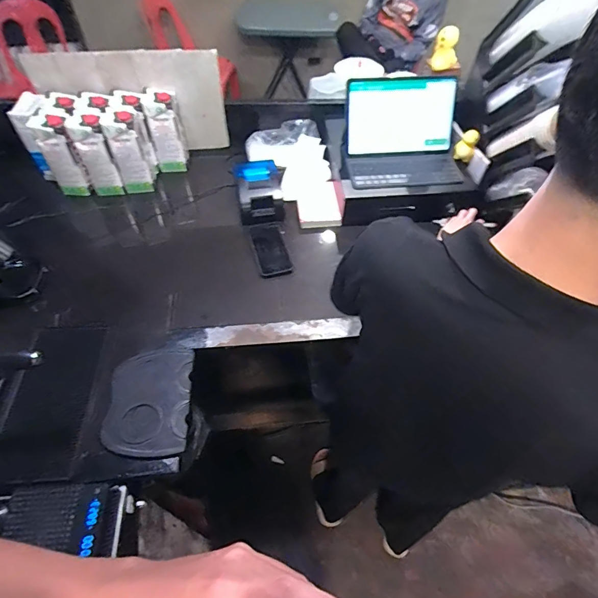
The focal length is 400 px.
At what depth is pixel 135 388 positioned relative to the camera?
0.748 m

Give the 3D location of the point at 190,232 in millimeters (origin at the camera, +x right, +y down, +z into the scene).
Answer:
(-355, -217, 1300)

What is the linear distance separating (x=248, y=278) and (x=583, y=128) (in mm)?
731

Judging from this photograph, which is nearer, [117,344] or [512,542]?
[117,344]

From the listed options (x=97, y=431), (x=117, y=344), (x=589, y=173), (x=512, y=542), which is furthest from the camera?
(x=512, y=542)

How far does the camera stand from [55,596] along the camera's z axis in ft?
0.960

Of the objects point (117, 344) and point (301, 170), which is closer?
point (117, 344)

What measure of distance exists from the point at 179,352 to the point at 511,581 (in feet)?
4.701

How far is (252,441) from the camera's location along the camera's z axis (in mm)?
1479

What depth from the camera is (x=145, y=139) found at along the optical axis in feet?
3.390

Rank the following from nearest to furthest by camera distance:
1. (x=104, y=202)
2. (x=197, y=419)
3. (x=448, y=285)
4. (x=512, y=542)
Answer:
(x=448, y=285), (x=197, y=419), (x=104, y=202), (x=512, y=542)

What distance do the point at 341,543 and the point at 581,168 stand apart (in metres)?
1.445

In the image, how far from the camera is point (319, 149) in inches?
44.45

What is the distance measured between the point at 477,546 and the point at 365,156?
1.382m

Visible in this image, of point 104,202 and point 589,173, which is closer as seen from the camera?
point 589,173

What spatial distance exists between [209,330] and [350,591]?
1.101 m

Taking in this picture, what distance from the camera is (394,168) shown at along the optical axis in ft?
3.289

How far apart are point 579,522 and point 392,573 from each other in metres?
0.730

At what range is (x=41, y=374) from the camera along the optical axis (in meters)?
0.771

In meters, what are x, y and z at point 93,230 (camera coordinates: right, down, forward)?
(-0.544, -0.182, 1.056)

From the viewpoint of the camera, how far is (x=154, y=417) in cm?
71.5

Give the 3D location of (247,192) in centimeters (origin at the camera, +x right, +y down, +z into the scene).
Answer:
(-12.7, -26.3, 98.7)

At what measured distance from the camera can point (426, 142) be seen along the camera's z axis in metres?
1.012
